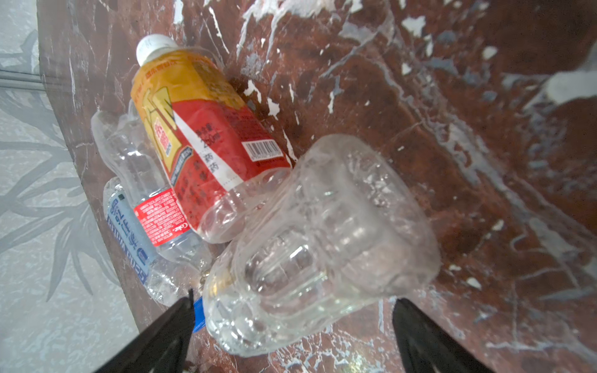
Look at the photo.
Prompt: Say right or left: which way should the red label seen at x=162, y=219 move to be centred horizontally in this photo?
Response: right

Prompt: On screen, must the red label move down or up to reach the white cap seen at x=154, y=42?
Response: up

Prompt: Is the gripper situated to the left of the white cap seen at x=154, y=42?
Response: nope

